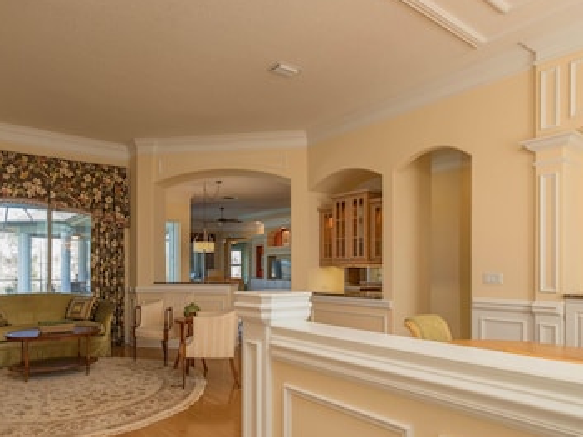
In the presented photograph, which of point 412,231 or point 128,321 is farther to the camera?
point 128,321

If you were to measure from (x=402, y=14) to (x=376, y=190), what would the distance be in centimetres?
276

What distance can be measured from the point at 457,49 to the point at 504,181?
124 cm

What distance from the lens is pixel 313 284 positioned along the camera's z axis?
20.9 ft

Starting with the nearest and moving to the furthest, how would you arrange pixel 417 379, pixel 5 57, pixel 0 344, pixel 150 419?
pixel 417 379 → pixel 150 419 → pixel 5 57 → pixel 0 344

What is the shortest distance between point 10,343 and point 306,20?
471 centimetres

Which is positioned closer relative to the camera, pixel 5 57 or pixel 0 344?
pixel 5 57

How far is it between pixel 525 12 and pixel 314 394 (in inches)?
139

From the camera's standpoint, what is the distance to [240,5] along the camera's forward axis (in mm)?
3428

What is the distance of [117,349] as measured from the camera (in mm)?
6073

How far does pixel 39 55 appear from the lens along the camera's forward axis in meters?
3.93

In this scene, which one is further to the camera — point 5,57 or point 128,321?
point 128,321

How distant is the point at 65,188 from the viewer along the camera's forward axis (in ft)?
20.3

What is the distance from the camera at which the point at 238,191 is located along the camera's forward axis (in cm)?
1007

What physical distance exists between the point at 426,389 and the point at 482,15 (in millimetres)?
3426

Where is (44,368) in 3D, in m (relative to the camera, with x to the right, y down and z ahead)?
(-2.67, 1.61, 4.33)

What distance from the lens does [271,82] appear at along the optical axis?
188 inches

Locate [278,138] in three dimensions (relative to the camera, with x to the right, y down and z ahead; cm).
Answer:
(-24, -109, 648)

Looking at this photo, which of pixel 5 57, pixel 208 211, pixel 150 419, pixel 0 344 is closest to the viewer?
pixel 150 419

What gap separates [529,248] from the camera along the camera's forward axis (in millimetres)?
4098

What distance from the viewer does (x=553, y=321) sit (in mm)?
3837

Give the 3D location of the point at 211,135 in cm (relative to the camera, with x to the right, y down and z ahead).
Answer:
(-120, -117, 650)

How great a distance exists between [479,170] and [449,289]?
1.94 metres
